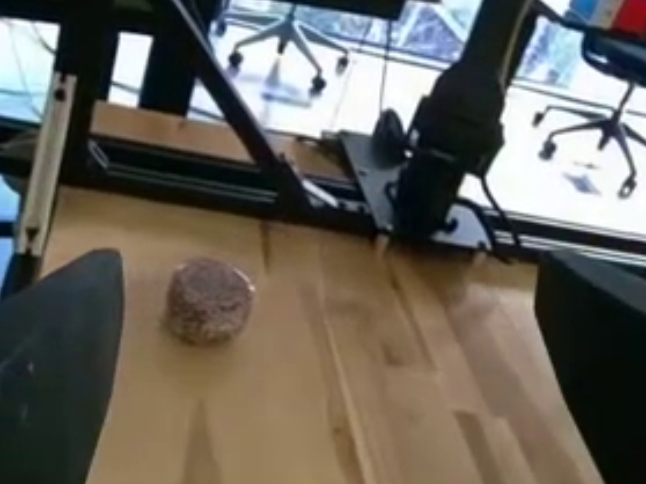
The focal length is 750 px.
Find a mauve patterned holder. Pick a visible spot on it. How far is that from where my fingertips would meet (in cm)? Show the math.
Where the fingertips would meet: at (346, 275), depth ~ 10.9 cm
Mauve patterned holder: at (209, 290), depth ~ 54.5 cm
Ahead = object depth - fingertip depth = 54.5 - 10.9 = 43.6 cm
Right of the fingertips ~ -5.7 cm
Down from the fingertips ~ 8.5 cm
Distance = sqrt(ahead**2 + right**2 + down**2) = sqrt(43.6**2 + (-5.7)**2 + 8.5**2) = 44.8 cm
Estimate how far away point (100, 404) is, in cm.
9.5
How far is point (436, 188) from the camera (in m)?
0.74
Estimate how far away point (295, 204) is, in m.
0.72
